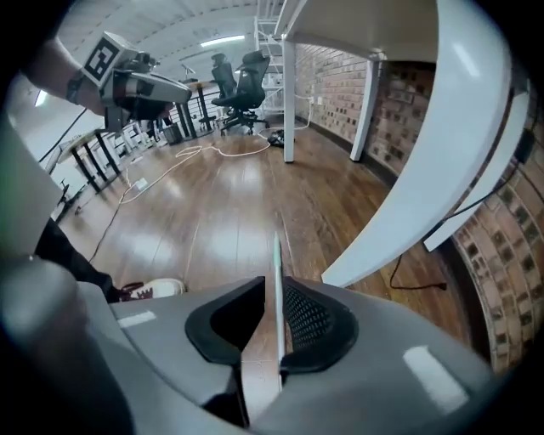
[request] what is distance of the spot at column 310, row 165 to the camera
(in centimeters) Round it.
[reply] 76 cm.
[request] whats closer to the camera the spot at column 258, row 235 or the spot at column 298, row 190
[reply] The spot at column 258, row 235.
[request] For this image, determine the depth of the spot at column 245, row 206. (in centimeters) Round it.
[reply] 53 cm.
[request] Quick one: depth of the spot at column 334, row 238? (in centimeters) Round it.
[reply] 41 cm.
